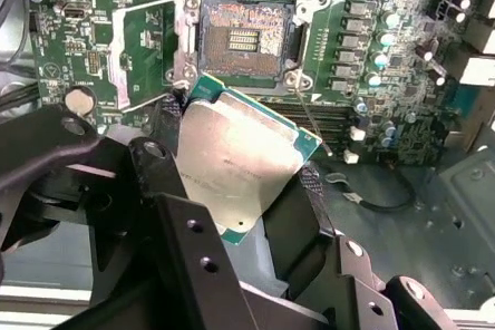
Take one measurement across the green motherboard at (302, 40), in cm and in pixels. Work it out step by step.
Actual size: about 28.6 cm
Edge pixels: (34, 40), (463, 40)
Size in the image = 463 - 34 = 429 px
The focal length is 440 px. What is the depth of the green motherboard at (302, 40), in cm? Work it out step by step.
Depth = focal length * actual size / size in the image = 440 * 28.6 / 429 = 29.3 cm
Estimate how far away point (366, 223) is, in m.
0.297
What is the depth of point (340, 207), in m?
0.311
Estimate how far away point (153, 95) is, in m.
0.319
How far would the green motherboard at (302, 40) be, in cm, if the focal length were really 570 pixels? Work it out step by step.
Depth = focal length * actual size / size in the image = 570 * 28.6 / 429 = 38.0 cm
